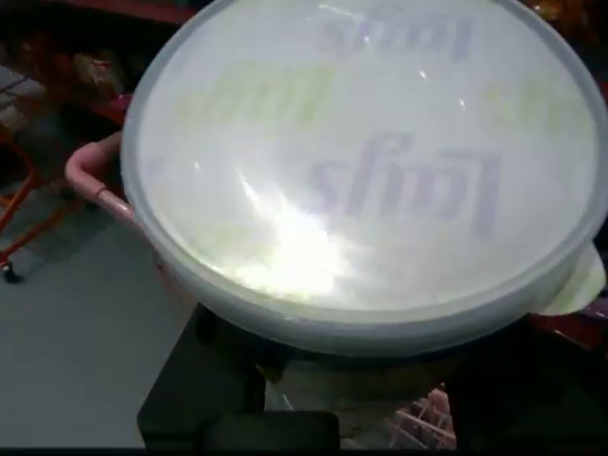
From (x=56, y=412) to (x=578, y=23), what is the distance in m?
1.55

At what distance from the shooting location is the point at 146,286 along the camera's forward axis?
1514mm

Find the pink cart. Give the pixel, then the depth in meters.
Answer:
(89, 171), 0.517 meters

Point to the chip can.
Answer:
(369,165)

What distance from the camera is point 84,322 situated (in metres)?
1.43

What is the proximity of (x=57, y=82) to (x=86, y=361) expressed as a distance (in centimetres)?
113.9

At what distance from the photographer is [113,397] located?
1222mm

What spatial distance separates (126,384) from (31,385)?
30.1cm

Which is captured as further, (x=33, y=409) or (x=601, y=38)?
(x=33, y=409)

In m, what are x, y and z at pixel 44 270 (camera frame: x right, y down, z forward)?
(-0.995, 0.163, 1.609)

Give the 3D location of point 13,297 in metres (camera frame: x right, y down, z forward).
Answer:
(-1.061, 0.252, 1.528)

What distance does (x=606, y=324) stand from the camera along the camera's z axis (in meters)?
0.70

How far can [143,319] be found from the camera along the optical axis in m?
1.41

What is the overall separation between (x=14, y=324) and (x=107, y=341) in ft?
1.19

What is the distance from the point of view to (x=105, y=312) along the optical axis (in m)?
1.45

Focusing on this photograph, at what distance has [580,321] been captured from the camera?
0.71 meters

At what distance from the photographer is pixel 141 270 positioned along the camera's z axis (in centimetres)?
156.9

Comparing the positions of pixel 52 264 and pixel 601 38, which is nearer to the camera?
pixel 601 38
